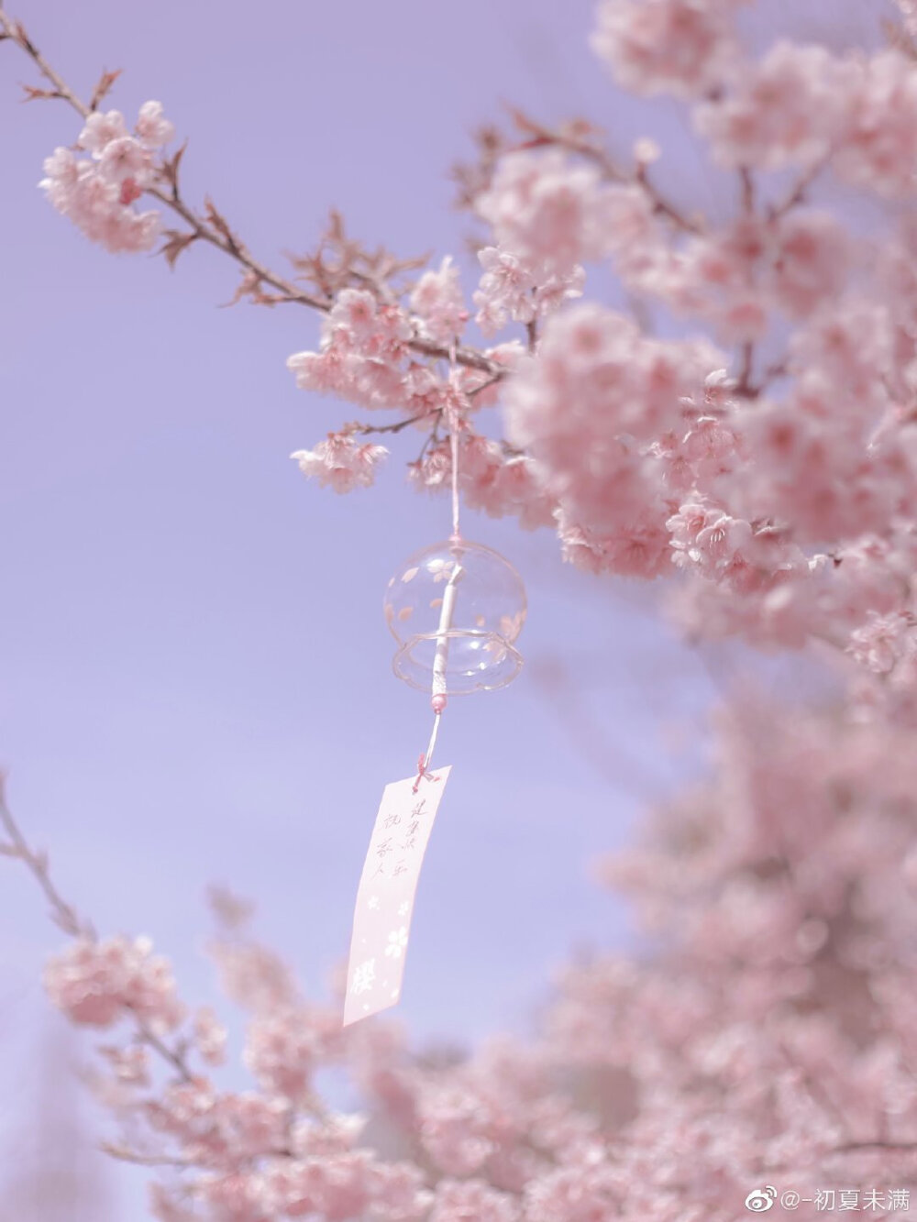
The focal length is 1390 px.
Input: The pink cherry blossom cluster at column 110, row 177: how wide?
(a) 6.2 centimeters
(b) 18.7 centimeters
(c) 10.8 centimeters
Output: a
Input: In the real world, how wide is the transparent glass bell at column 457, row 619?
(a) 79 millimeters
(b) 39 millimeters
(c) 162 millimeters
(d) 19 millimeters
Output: a
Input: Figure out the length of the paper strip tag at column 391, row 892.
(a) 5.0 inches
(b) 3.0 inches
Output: a
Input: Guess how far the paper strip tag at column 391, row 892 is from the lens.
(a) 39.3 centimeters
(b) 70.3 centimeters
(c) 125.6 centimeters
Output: b
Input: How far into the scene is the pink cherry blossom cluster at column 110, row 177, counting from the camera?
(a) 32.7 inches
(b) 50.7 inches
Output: a
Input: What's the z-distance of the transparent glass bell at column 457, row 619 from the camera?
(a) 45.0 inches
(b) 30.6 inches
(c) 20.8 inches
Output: b
